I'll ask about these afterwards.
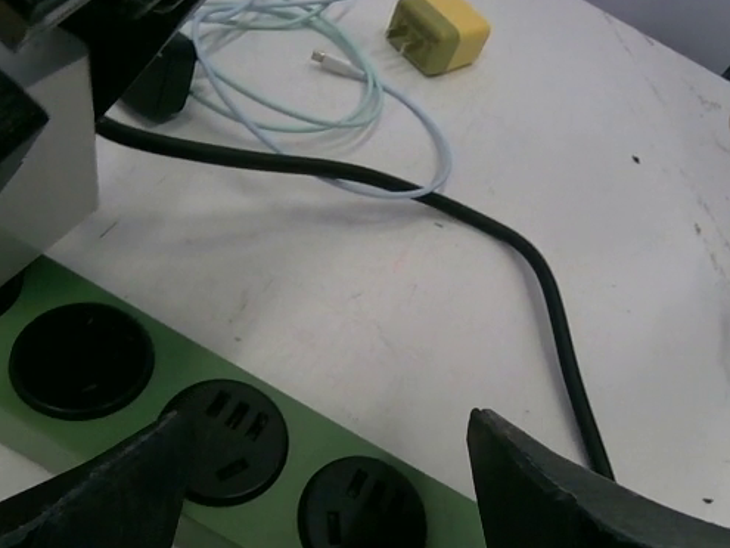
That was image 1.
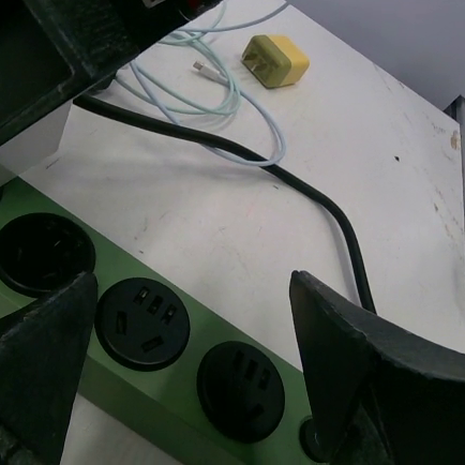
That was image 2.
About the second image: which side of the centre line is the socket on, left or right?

left

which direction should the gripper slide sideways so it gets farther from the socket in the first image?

right

